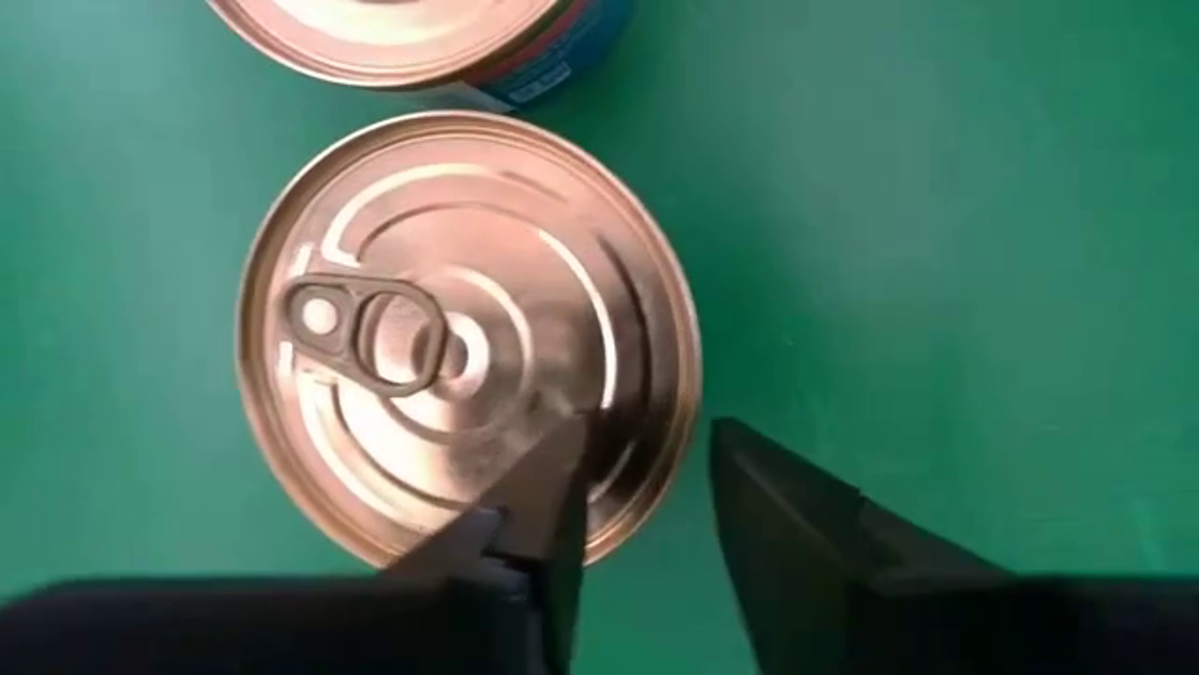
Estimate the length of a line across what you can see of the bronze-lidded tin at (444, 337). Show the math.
Actual span ~ 7.9 cm
Edge pixels: (236, 341), (697, 333)
Span in pixels = sqrt((697 - 236)**2 + (341 - 333)**2) = 461 px
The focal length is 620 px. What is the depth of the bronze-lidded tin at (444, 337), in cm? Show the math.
Depth = focal length * actual span / span in pixels = 620 * 7.9 / 461 = 10.6 cm
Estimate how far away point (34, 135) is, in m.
0.153
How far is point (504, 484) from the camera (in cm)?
7.6
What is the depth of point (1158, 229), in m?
0.114
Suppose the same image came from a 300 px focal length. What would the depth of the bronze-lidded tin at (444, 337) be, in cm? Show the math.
Depth = focal length * actual span / span in pixels = 300 * 7.9 / 461 = 5.1 cm
